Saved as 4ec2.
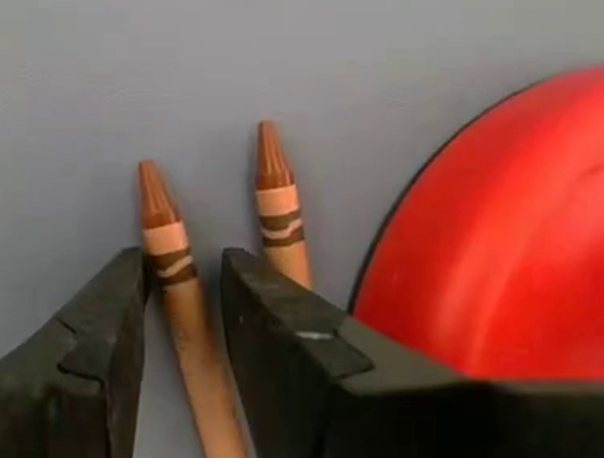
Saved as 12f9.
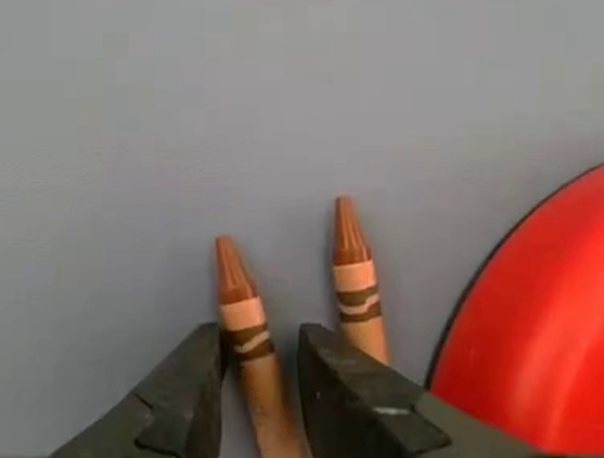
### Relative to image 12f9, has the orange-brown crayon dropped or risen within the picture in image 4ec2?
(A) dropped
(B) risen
(B) risen

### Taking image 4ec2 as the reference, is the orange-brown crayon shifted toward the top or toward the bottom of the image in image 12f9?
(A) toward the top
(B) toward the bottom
(B) toward the bottom

